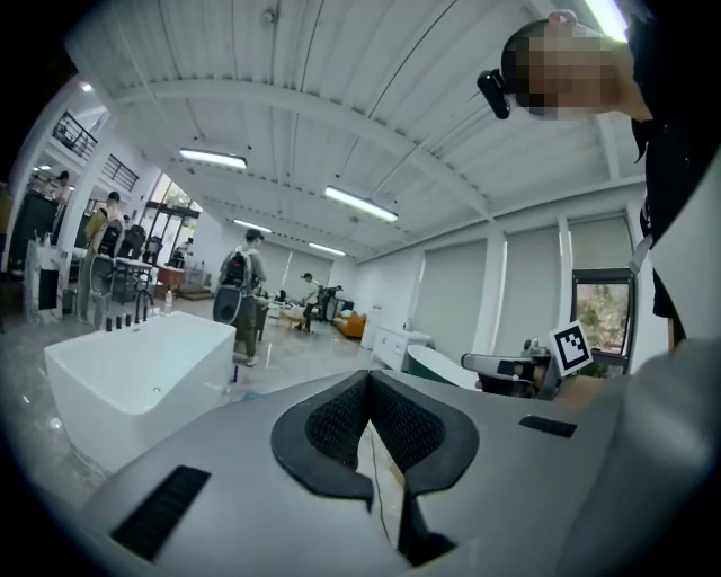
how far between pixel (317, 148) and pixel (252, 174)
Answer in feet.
5.2
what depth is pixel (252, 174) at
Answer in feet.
8.1
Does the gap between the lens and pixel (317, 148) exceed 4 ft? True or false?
true
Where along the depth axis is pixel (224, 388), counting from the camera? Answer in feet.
4.0
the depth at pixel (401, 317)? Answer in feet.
12.4
